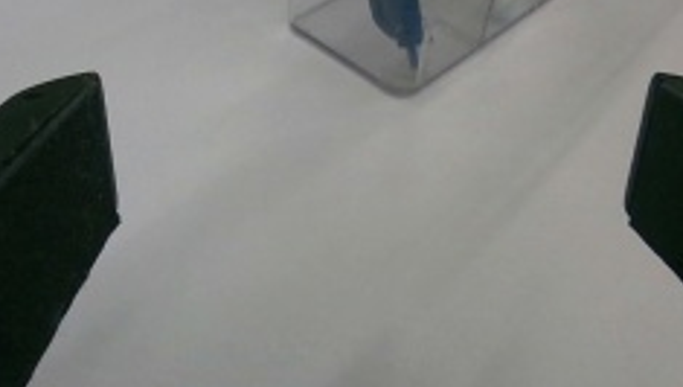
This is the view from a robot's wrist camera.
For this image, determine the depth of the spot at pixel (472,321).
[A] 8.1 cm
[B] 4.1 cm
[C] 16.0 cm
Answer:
[C] 16.0 cm
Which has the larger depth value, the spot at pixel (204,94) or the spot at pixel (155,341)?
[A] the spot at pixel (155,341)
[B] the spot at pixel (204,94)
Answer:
[B] the spot at pixel (204,94)
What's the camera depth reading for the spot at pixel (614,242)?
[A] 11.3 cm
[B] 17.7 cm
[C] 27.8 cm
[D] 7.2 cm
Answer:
[B] 17.7 cm
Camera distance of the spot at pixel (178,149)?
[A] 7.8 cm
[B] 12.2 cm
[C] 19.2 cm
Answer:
[C] 19.2 cm
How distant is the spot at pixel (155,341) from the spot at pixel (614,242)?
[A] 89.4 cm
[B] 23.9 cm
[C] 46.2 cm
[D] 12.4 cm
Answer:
[D] 12.4 cm
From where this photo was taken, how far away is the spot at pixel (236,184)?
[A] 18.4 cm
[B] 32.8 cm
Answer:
[A] 18.4 cm
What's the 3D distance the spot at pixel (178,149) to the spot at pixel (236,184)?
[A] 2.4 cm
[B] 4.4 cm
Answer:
[A] 2.4 cm
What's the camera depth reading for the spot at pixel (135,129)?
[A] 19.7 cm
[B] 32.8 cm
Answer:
[A] 19.7 cm
